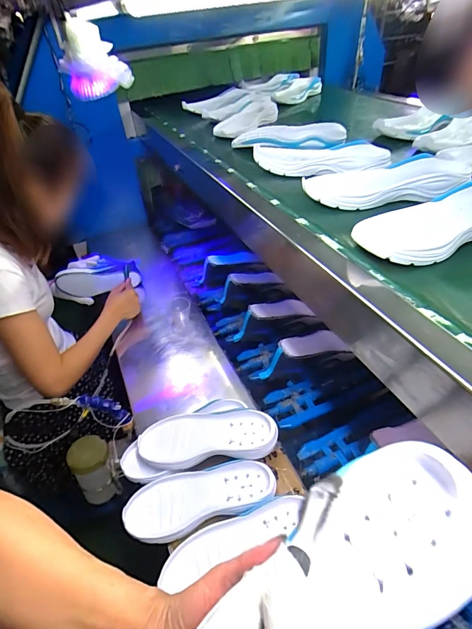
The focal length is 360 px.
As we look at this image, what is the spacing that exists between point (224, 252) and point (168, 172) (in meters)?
0.392

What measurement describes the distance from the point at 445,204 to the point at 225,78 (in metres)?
1.173

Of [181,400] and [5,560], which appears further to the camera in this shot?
[181,400]

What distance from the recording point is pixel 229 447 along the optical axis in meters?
0.611

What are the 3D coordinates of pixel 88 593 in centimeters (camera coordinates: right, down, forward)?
(-11.1, 21.0, 26.9)

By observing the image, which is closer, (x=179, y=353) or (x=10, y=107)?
(x=10, y=107)

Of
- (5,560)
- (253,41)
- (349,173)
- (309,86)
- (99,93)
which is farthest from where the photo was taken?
(253,41)

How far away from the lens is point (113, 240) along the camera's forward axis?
1.397 meters

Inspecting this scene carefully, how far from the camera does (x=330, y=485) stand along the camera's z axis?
0.222 m

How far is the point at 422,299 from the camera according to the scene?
367 mm

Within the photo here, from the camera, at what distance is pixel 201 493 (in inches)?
23.32

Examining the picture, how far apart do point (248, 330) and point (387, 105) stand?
79.9 centimetres

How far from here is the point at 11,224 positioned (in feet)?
2.283

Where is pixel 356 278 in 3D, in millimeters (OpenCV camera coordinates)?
(149, -45, 443)

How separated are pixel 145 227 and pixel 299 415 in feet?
3.621

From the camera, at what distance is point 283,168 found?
66.5 centimetres

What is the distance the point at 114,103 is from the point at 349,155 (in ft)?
3.003

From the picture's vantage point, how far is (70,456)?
683 millimetres

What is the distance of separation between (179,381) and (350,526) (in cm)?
63.4

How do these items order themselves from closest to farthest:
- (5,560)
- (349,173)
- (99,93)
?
(5,560), (349,173), (99,93)

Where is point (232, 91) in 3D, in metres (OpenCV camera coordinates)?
(-0.011, -0.732, 1.172)

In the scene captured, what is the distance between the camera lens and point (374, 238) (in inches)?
18.29

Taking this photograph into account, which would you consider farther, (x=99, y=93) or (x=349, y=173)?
(x=99, y=93)
